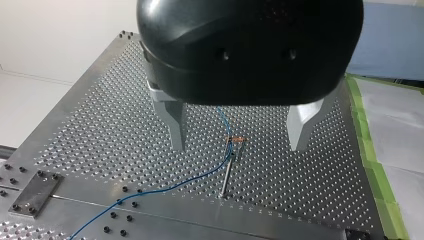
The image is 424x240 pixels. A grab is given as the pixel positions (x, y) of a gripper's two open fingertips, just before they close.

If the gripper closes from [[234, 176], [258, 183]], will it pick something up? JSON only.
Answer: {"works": false, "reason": "misses"}

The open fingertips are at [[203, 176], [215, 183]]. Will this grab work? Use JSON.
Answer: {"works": false, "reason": "misses"}

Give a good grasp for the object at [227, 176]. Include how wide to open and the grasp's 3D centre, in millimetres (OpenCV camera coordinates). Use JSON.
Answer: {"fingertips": [[219, 178], [233, 181]], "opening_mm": 30, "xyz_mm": [23, 105, 629]}

